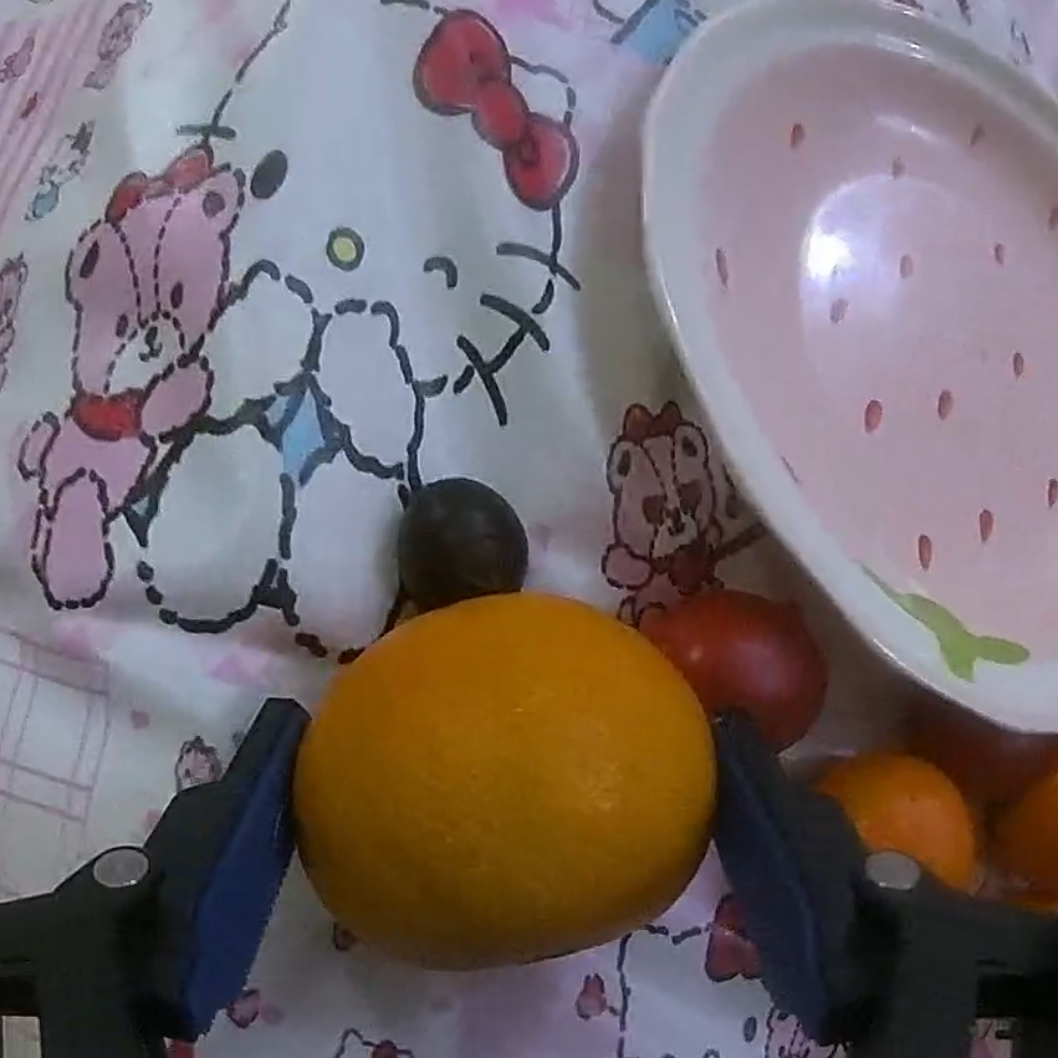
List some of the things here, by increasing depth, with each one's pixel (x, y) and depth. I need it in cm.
- dark round fruit: [460, 540], 12.4 cm
- red tomato: [752, 654], 12.4 cm

